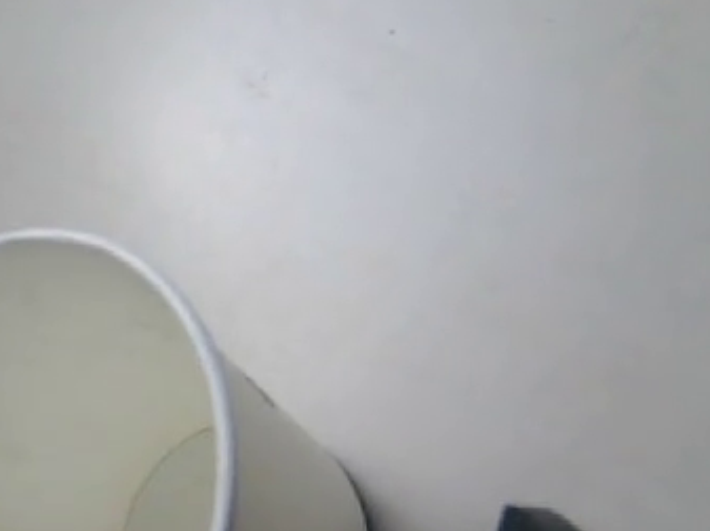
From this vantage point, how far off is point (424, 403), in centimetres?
Estimated at 20.3 centimetres.

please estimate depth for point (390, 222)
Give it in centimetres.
Around 21.8 centimetres.

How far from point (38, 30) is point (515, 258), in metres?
Looks like 0.146 metres.

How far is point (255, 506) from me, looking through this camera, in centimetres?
The camera is 12.8 centimetres from point (255, 506).

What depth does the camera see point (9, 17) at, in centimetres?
That's 27.8 centimetres.

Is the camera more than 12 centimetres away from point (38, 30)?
Yes.

